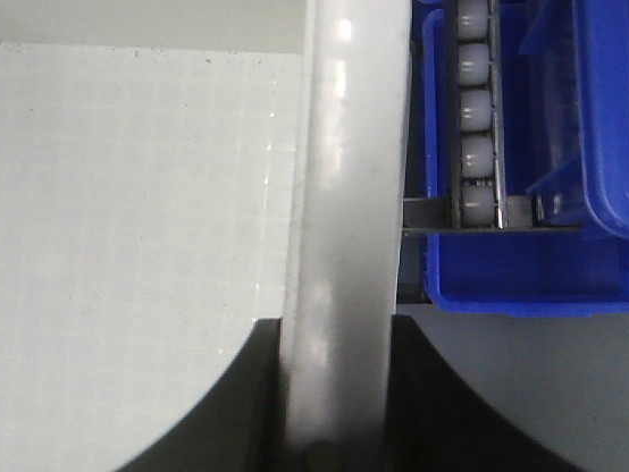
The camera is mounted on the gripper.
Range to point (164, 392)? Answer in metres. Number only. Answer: 0.319
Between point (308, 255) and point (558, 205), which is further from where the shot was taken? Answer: point (558, 205)
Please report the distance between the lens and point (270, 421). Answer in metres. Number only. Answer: 0.094
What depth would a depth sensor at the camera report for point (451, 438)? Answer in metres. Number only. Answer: 0.080
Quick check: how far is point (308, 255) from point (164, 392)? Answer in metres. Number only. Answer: 0.255
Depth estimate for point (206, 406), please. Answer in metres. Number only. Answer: 0.085
